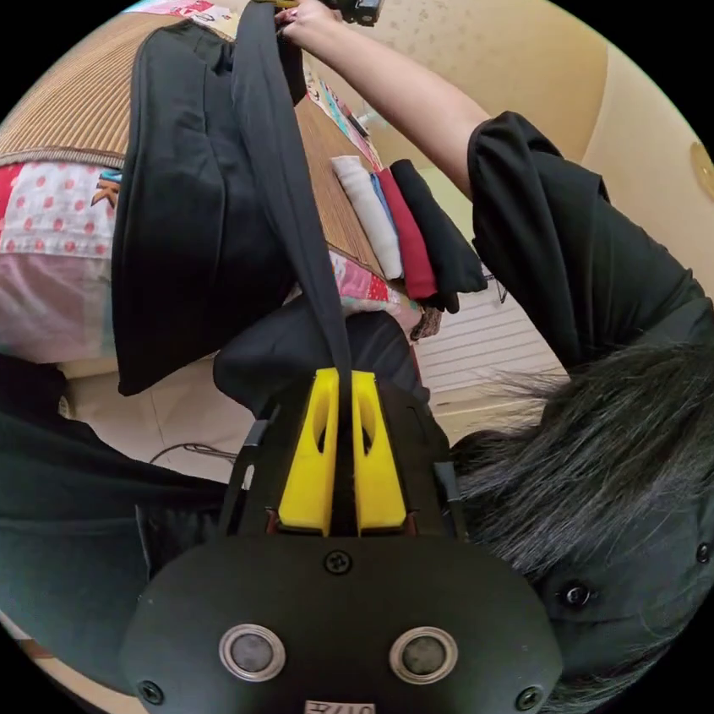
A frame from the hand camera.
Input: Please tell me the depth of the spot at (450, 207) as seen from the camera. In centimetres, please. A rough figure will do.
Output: About 211 cm.
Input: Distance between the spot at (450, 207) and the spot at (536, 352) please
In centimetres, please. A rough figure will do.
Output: Approximately 192 cm.
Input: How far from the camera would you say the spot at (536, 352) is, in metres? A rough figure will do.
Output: It's roughly 2.42 m from the lens.
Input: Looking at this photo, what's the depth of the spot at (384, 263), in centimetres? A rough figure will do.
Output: Maybe 68 cm.
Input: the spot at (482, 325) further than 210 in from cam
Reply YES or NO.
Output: NO
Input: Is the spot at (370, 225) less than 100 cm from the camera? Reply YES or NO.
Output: YES
